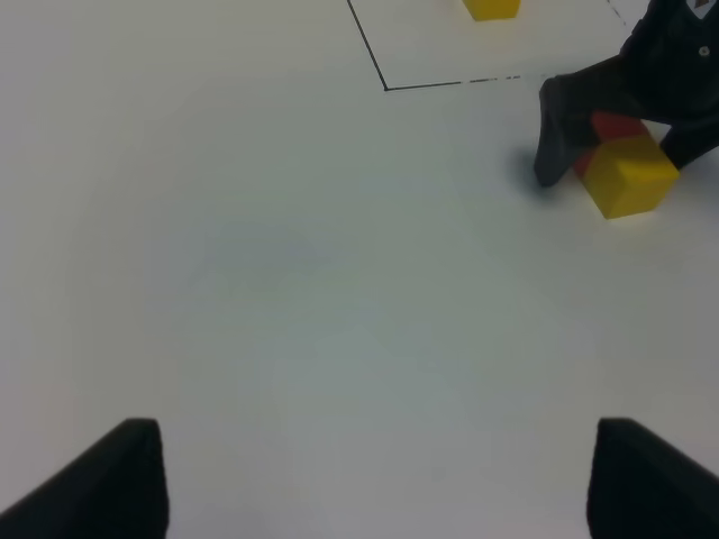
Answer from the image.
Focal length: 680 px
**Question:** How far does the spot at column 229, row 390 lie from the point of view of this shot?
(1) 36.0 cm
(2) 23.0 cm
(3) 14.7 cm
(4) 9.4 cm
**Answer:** 1

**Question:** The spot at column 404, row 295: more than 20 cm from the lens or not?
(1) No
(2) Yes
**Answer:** 2

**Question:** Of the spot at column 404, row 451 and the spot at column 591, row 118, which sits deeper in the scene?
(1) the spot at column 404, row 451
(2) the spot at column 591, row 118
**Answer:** 2

